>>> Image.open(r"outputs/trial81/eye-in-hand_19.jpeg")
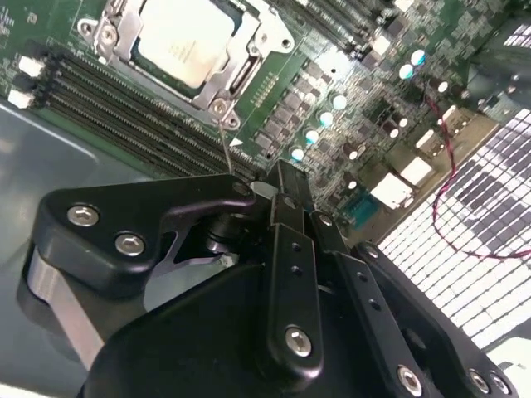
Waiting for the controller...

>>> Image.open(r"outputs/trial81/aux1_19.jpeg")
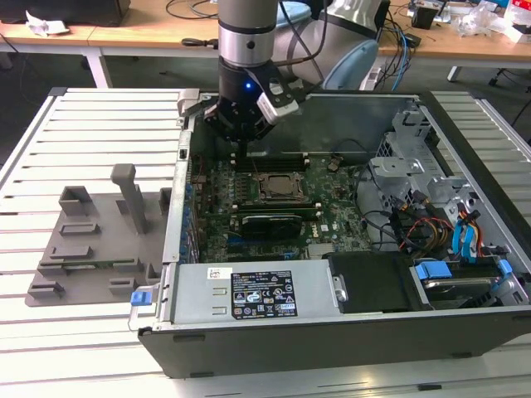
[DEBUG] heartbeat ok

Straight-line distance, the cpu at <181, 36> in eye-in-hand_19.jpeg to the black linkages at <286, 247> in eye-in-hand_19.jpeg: 14.2 cm.
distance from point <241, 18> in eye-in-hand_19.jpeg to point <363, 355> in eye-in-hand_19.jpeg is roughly 17.1 cm
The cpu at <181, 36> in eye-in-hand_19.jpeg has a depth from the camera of 17.7 cm.
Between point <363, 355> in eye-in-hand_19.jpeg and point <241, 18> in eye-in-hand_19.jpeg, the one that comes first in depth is point <363, 355> in eye-in-hand_19.jpeg.
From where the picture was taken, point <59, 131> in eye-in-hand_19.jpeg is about 20.4 cm away.
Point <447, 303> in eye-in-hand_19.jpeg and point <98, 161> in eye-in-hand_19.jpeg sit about 21.5 cm from each other.
